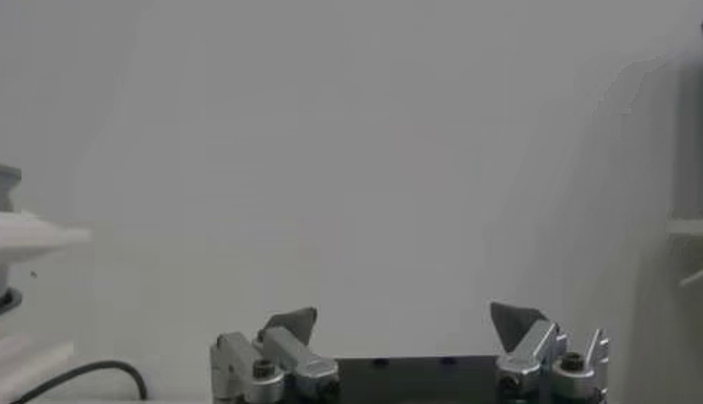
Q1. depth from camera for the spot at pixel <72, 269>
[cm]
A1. 51.7 centimeters

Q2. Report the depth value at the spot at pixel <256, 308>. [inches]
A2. 20.8 inches

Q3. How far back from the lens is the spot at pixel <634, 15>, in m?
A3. 0.558 meters

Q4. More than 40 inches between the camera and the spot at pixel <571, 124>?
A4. no

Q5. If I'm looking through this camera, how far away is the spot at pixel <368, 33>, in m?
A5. 0.535 meters

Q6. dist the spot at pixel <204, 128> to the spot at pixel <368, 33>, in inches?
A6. 8.2 inches

